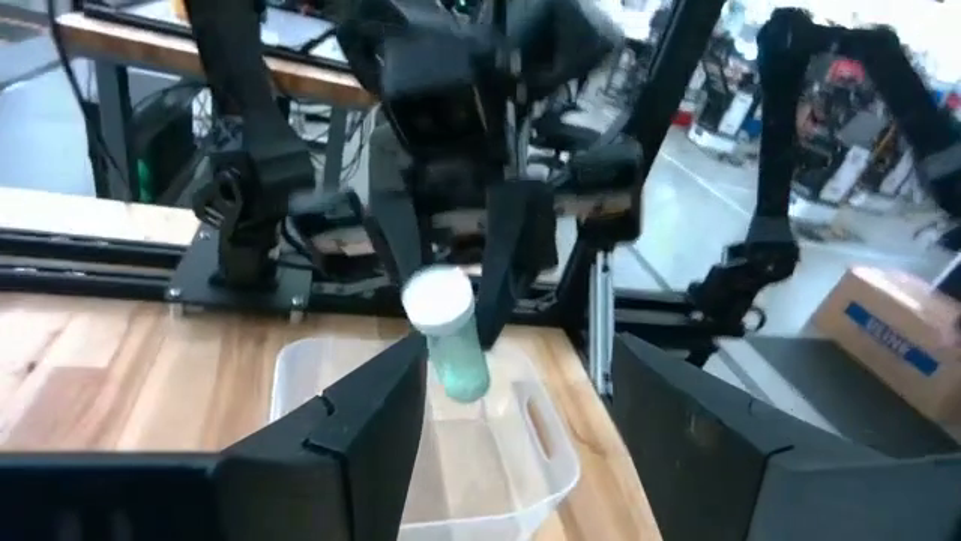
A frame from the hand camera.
<question>In the wrist image, what vertical offset does the bin at (x=548, y=466) have from the end effector's pointing axis in millimetres? No need to be exact. Tell me briefly.</question>
<answer>Looks like 198 mm down.</answer>
<question>Looking down from my wrist, is the bin at (x=548, y=466) off to my left? Return a boolean.</question>
<answer>false</answer>
<question>depth from camera for the bin at (x=548, y=466)
Answer in millimetres. No need to be exact. Tell me briefly.</question>
<answer>Somewhere near 356 mm.</answer>
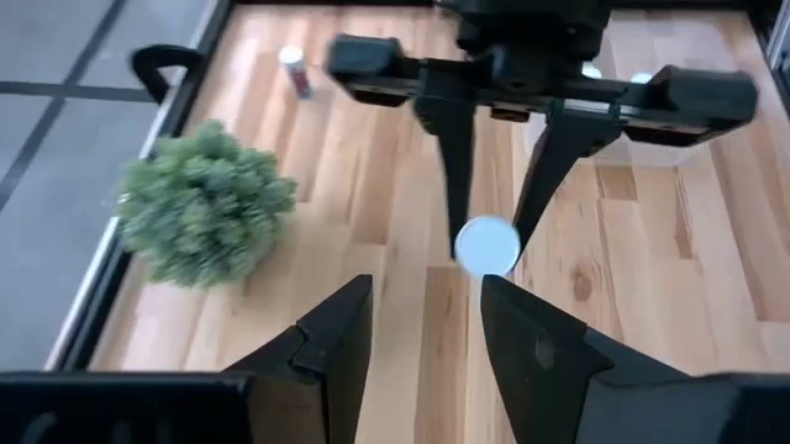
<question>Looking down from my wrist, is the white cap off to my left? Return a boolean.</question>
<answer>false</answer>
<question>depth from camera for the white cap
Answer in millimetres. No need to be exact. Tell me briefly.</question>
<answer>Somewhere near 171 mm.</answer>
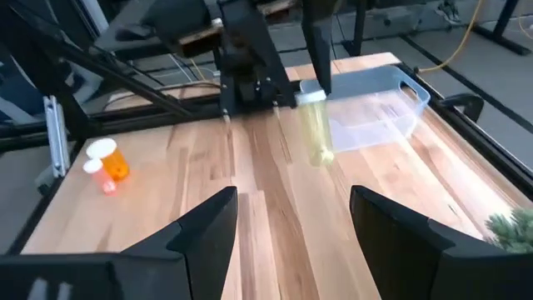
<question>Looking down from my wrist, is the held bottle at (x=315, y=125) off to my left? Return a boolean.</question>
<answer>false</answer>
<question>depth from camera for the held bottle at (x=315, y=125)
Answer in millimetres. No need to be exact. Tell me briefly.</question>
<answer>Somewhere near 225 mm.</answer>
